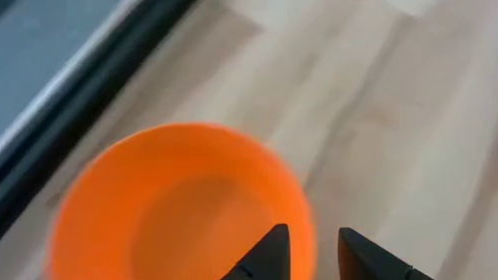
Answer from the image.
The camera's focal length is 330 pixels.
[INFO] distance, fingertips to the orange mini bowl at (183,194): 10.7 cm
